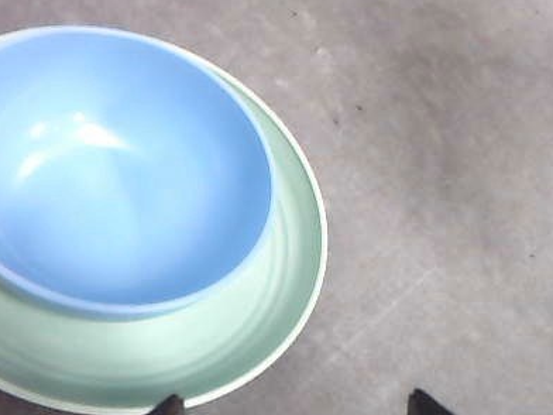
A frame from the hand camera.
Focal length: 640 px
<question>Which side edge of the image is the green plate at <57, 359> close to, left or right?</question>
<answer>Left.</answer>
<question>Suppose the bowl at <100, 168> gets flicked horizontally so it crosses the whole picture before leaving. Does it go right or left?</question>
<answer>Right.</answer>
